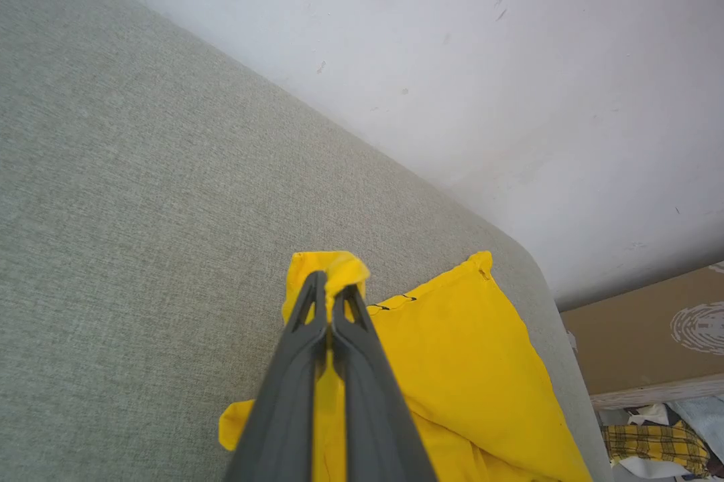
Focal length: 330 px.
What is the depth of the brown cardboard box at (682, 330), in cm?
75.3
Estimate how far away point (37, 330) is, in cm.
14.7
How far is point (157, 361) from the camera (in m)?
0.170
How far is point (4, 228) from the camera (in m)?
0.156
